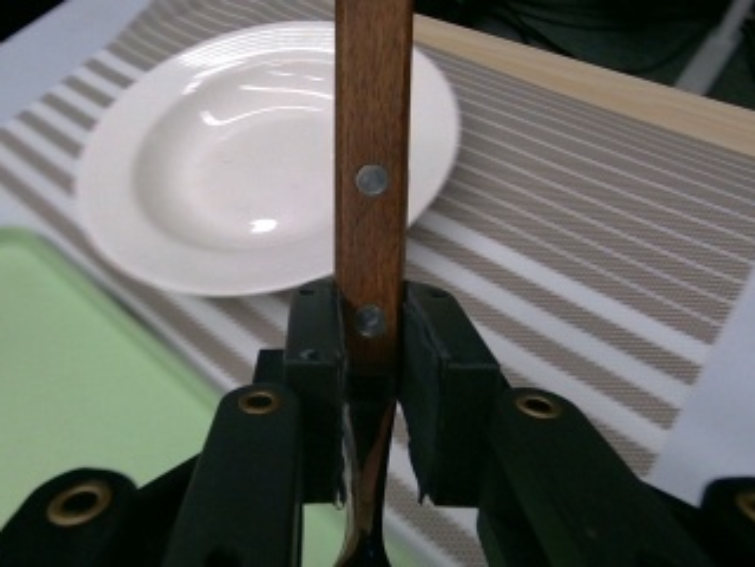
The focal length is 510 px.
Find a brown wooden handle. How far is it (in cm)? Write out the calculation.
Location: (376, 121)
Opposite edges: (336, 186), (406, 186)
Size in pixels = 406 - 336 = 70 px
Actual size ≈ 1.2 cm
Distance from the camera = focal length · actual size / size in pixels = 510 · 1.2 / 70 = 8.7 cm
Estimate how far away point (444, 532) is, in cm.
19.5
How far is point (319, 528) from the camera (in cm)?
20.0
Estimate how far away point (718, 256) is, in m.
0.241
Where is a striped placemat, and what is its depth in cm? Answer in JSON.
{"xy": [591, 230], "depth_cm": 26.0}
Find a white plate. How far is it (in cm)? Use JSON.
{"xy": [206, 176], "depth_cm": 31.2}
